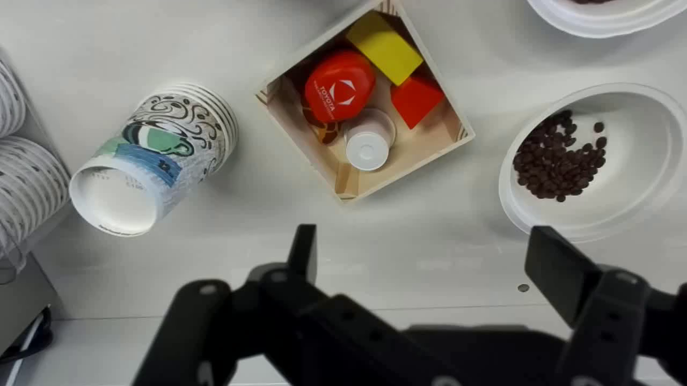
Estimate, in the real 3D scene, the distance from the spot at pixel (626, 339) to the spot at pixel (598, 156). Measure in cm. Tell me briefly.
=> Straight-line distance, the spot at pixel (626, 339) to the spot at pixel (598, 156): 35.4cm.
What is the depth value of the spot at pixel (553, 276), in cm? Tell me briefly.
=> The spot at pixel (553, 276) lies at roughly 13.9cm from the camera.
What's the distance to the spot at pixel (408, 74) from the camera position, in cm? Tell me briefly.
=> Relative to the camera, the spot at pixel (408, 74) sits at a depth of 32.0cm.
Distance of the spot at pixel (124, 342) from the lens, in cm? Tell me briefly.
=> The spot at pixel (124, 342) appears at a camera distance of 52.4cm.
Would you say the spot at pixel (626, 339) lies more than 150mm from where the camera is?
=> No
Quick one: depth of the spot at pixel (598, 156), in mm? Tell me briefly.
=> The range from the camera to the spot at pixel (598, 156) is 379mm.
